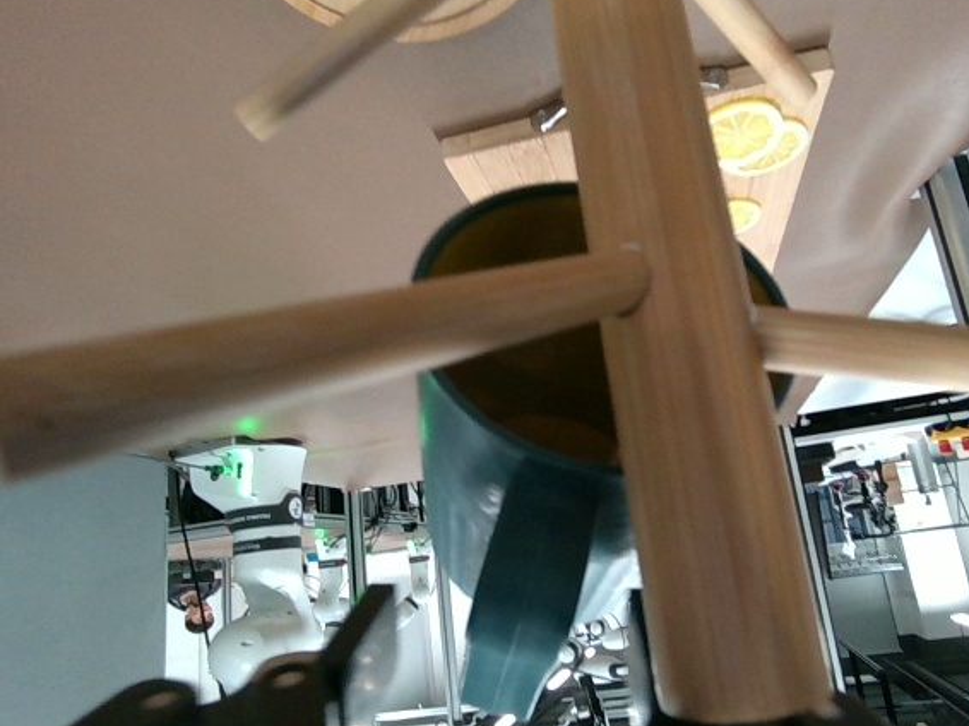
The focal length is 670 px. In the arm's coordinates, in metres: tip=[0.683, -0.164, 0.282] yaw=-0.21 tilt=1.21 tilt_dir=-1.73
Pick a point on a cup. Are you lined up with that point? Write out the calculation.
Cup: pixel (533, 404)
Where the gripper would land if lowered straight down: above the picture
Gap right in the picture ≈ 0.014 m
Gap up in the picture ≈ 0.014 m, ignoring height (the point only appears below the landing spot because of the viewpoint)
Picture right, in the arm's axes = (cos(yaw), sin(yaw)) = (cos(-0.21), sin(-0.21)) = (0.978, -0.208)
Picture up, in the arm's axes = (-sin(yaw), cos(yaw)) = (0.208, 0.978)
Move = gap right · picture right + gap up · picture up = 0.014 · (0.978, -0.208) + 0.014 · (0.208, 0.978) = (0.017, 0.011) m
Target = tip + move = (0.683, -0.164) + (0.017, 0.011) = (0.700, -0.153) m
Length of the move = √(0.017² + 0.011²) = 0.02025 m
Lined up (within 0.02 m)? 0.02025 ≥ 0.02, so no
